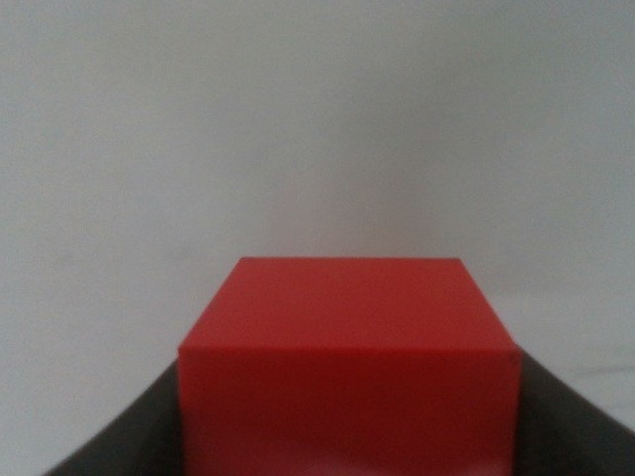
The range from the camera to point (361, 336) is 4 inches.
Point (221, 146) has a depth from the camera of 6 inches.
The z-distance from the camera to the red cube at pixel (347, 364) is 4 inches.
The additional distance from the camera to point (459, 98), beyond point (283, 374), is 3 inches.
Point (487, 124) sits 6 inches from the camera.
